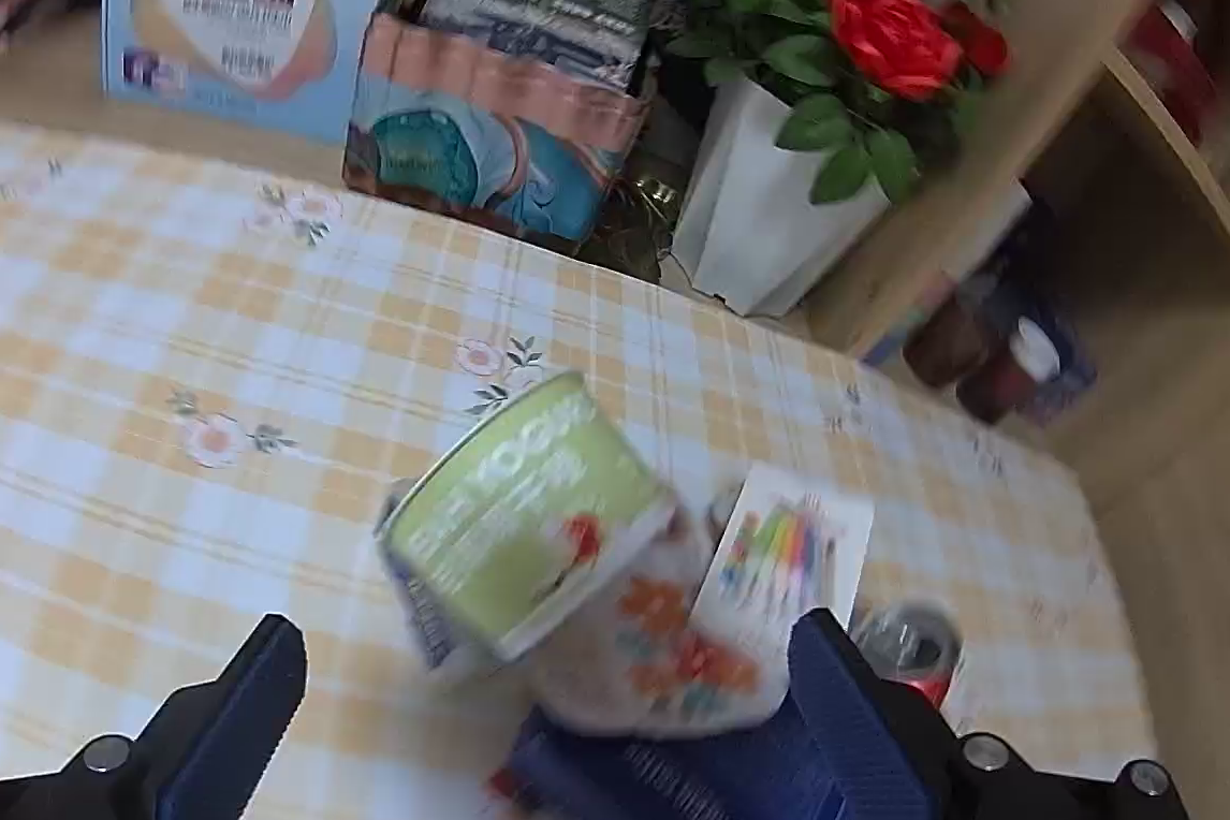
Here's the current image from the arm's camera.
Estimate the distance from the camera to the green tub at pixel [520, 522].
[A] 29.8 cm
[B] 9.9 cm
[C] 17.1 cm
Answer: C
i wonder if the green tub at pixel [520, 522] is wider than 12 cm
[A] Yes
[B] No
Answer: B
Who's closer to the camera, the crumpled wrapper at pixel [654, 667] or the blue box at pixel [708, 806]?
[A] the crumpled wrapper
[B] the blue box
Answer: B
